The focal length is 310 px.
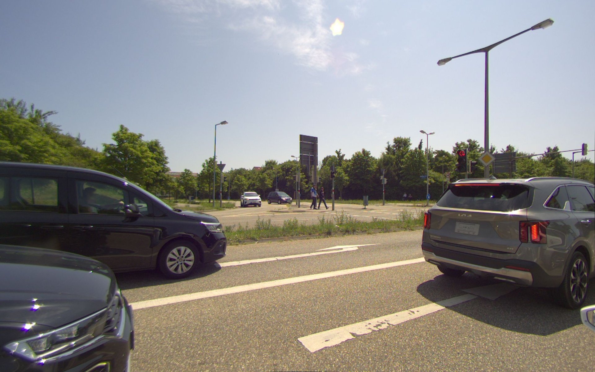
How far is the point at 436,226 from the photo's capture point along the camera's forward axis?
15.3ft

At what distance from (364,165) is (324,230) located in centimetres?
5295

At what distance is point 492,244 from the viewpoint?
3.98m

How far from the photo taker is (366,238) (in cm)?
925

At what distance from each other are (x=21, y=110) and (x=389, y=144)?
60.4m

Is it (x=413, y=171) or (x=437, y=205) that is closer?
(x=437, y=205)

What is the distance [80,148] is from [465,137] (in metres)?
68.1

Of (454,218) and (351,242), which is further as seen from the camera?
(351,242)

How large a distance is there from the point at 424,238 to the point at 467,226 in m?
0.69

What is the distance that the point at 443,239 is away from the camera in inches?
180

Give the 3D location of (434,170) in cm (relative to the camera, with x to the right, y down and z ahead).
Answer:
(2558, -316, 5786)

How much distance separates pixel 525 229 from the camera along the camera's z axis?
12.4ft

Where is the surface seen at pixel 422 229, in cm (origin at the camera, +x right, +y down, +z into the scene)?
(198, 64, 492)

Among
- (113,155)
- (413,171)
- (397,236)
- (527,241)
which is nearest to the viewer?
(527,241)

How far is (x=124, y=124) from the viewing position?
28.9 m

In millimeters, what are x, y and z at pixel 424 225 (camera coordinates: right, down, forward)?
(2019, 578, 4928)

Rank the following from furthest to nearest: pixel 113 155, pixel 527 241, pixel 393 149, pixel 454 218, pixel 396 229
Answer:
pixel 393 149
pixel 113 155
pixel 396 229
pixel 454 218
pixel 527 241

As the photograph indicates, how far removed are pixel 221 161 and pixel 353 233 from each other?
68.3 ft

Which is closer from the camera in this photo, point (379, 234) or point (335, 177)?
point (379, 234)

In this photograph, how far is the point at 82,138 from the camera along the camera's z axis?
39081 mm

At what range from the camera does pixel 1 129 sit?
19.6 meters

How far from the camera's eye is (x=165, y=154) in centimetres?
3834

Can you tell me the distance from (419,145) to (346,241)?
64.0m
